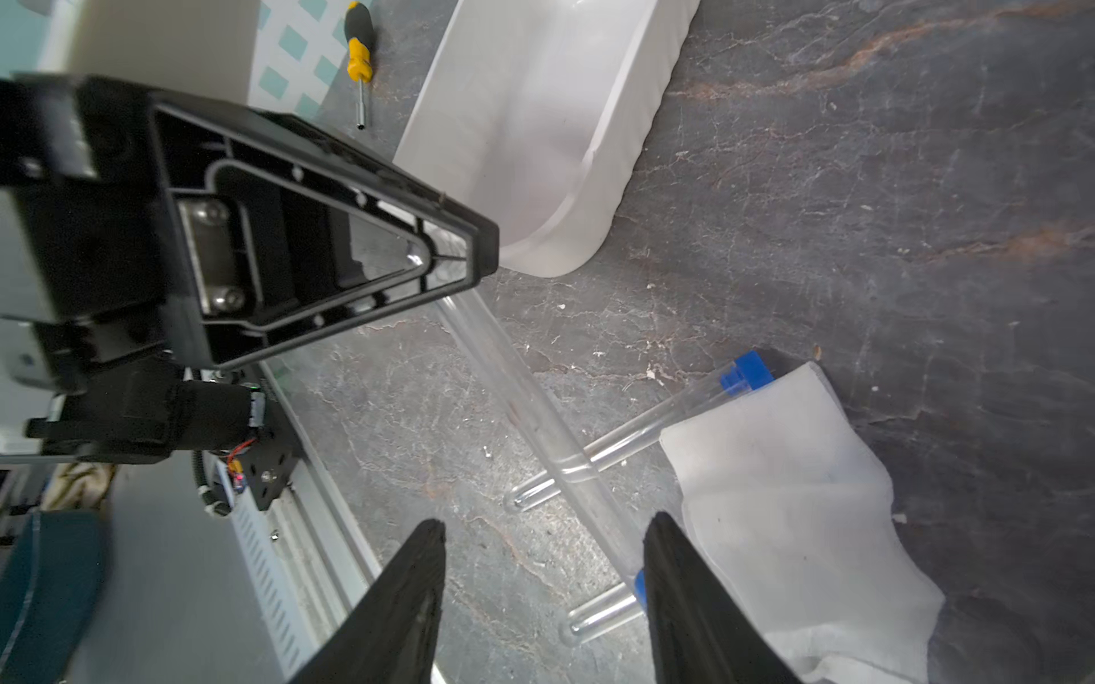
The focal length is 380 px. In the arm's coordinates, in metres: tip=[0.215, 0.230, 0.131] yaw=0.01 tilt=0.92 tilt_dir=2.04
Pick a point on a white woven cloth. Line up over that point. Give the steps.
White woven cloth: pixel (782, 503)
Where the gripper would land: (661, 511)
Gap right in the picture ≈ 0.053 m
Gap up in the picture ≈ 0.006 m
Picture right, in the arm's axes = (cos(yaw), sin(yaw)) = (cos(0.01), sin(0.01)) = (1.000, 0.010)
Picture up, in the arm's axes = (-sin(yaw), cos(yaw)) = (-0.010, 1.000)
Move = gap right · picture right + gap up · picture up = 0.053 · (1.000, 0.010) + 0.006 · (-0.010, 1.000) = (0.053, 0.007) m
Target = tip + move = (0.215, 0.230) + (0.053, 0.007) = (0.268, 0.237) m
Distance to move = √(0.053² + 0.007²) = 0.053 m
Lined up already (within 0.02 m)? 0.053 ≥ 0.02, so no
